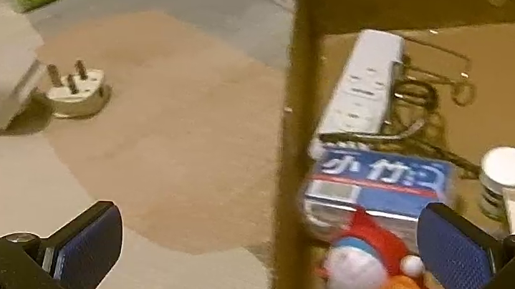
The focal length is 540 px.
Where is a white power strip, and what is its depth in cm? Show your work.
Location: (361, 101)
Edges: (335, 88), (387, 110)
Apparent span = sqrt((387 - 335)^2 + (110 - 88)^2) = 56 px
Physical span: about 4.2 cm
Depth = focal length * physical span / apparent span = 540 * 4.2 / 56 = 40.5 cm
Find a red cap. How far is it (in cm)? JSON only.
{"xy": [392, 250], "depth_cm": 24.2}
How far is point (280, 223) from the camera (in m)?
0.245
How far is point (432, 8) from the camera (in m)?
0.459
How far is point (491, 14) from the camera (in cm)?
45.6
